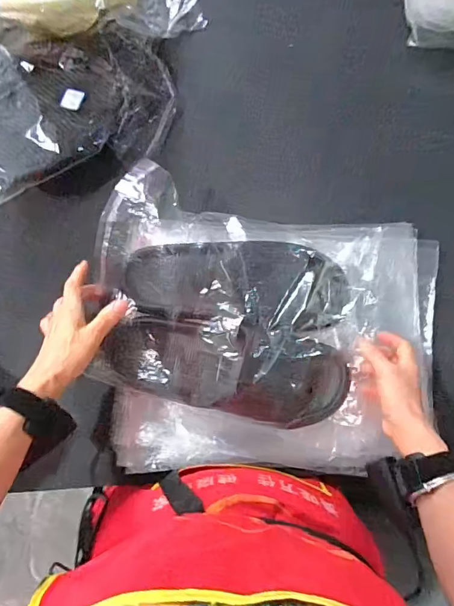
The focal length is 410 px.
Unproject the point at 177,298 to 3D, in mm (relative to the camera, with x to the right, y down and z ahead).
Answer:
(-54, -5, 450)

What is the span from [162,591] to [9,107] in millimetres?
526

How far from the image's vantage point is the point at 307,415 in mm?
494

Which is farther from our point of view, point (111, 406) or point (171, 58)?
point (171, 58)

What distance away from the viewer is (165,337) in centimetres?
46.8

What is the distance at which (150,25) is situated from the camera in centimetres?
57.5

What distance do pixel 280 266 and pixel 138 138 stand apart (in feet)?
0.87

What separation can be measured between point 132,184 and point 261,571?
1.246 feet

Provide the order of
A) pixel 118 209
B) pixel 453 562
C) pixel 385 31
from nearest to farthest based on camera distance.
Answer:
1. pixel 453 562
2. pixel 118 209
3. pixel 385 31

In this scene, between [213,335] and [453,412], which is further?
[453,412]

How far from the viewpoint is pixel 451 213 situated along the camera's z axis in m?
0.67

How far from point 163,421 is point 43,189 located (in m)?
0.32

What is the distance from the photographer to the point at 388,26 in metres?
0.63

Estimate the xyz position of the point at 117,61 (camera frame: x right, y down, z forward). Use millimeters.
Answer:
(-140, -306, 515)

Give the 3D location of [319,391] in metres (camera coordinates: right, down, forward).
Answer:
(0.113, 0.108, 0.496)

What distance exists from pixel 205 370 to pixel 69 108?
361 millimetres

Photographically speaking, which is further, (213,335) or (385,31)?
(385,31)

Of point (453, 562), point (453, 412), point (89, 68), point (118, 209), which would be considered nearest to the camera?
point (453, 562)

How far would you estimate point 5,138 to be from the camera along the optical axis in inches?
18.98

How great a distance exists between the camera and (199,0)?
0.61 metres

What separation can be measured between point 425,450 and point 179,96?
1.795ft

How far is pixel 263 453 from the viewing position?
477 mm

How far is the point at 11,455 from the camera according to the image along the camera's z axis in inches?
13.69
